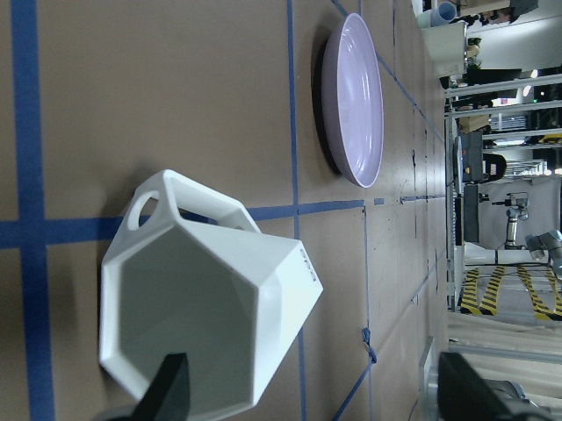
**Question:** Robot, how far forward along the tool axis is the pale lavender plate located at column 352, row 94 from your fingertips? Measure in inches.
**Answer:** 14.5 in.

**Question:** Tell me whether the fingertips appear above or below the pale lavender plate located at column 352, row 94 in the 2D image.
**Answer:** Below.

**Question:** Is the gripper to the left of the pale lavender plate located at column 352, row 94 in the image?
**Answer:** Yes.

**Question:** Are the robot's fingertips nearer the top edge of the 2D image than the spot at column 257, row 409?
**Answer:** Yes.

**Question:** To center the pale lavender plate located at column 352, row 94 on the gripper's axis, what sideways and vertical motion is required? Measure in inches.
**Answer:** Right 2.9 in, then up 6.6 in.

